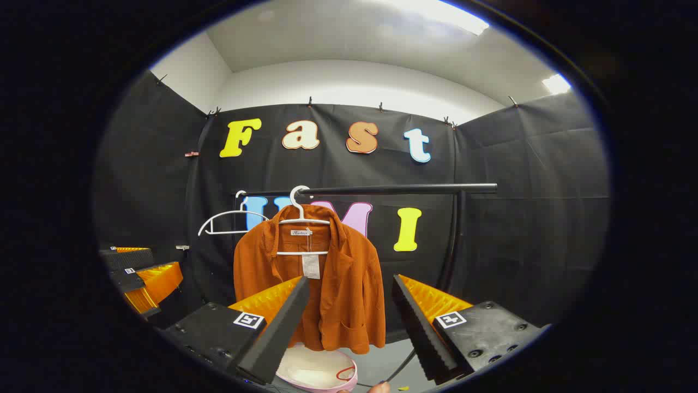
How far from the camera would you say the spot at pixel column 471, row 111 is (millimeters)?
About 1329 mm from the camera.
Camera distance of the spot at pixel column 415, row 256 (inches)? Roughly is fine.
It's about 38 in away.
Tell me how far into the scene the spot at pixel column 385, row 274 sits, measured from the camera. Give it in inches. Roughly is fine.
Roughly 37 in.
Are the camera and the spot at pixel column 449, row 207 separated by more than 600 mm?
Yes.
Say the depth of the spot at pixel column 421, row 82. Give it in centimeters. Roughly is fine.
Roughly 131 cm from the viewpoint.
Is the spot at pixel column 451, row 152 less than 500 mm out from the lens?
No.
